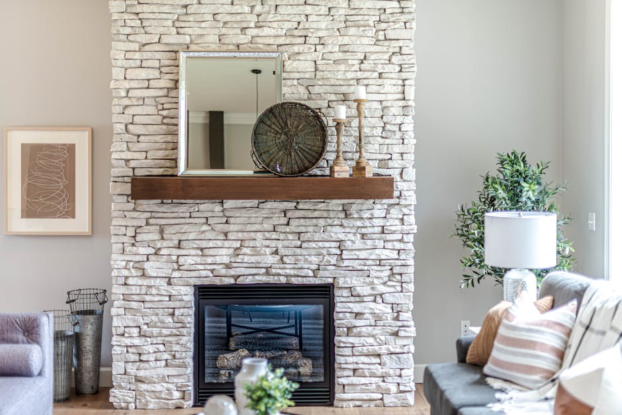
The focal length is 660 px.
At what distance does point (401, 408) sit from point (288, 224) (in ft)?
4.16

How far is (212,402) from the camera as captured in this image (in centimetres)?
227

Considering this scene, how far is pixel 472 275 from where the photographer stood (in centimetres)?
426

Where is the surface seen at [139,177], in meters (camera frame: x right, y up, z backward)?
(-0.96, 0.17, -3.69)

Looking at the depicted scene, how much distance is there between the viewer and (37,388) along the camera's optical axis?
306 cm

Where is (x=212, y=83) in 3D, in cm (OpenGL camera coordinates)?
(-56, 71, -378)

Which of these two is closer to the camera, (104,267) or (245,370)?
(245,370)

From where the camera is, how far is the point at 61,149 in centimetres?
421

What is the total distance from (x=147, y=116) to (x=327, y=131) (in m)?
1.05

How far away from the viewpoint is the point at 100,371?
13.9 ft

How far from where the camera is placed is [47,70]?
13.8ft

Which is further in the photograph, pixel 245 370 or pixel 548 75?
pixel 548 75

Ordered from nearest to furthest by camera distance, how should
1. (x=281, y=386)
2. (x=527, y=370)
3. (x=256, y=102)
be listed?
(x=281, y=386), (x=527, y=370), (x=256, y=102)

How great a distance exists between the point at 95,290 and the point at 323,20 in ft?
7.30

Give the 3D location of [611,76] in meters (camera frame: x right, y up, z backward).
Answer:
(1.66, 0.72, -3.63)

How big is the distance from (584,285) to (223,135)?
2054 millimetres

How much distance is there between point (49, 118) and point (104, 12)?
0.77m

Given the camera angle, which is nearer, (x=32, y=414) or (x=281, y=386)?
(x=281, y=386)

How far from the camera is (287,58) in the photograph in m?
3.81

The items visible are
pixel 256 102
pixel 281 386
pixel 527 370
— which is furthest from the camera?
pixel 256 102

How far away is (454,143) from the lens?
4312 millimetres

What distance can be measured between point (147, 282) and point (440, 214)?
6.24ft

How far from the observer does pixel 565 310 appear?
9.26 ft
